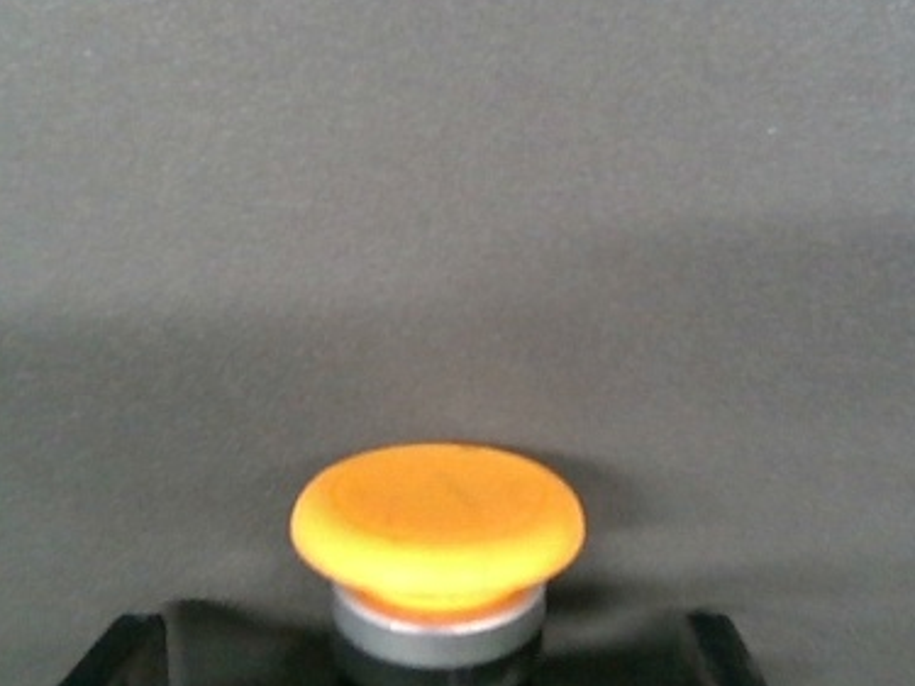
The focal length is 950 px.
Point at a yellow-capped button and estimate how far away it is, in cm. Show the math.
Pixel: (437, 530)
Edge pixels: (291, 530), (584, 530)
Size in pixels = 584 - 291 = 293 px
True size ≈ 4.0 cm
Depth = focal length * true size / size in pixels = 950 * 4.0 / 293 = 13.0 cm
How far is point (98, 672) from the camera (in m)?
0.132
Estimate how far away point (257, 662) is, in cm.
15.5
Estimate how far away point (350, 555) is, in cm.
12.3
